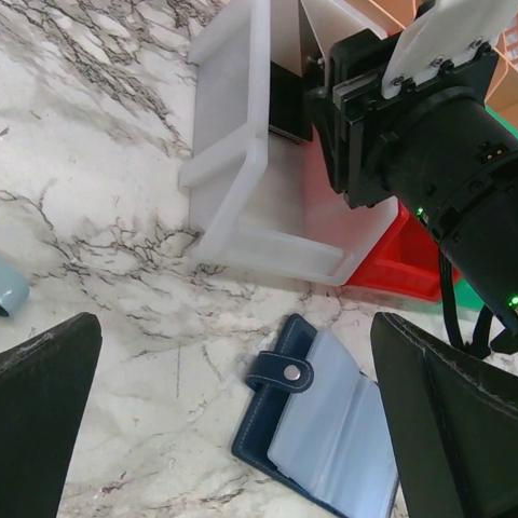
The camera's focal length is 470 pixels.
1. I need the distance between the fingertips and the white plastic bin @ (260, 204). Answer in inches.
8 in.
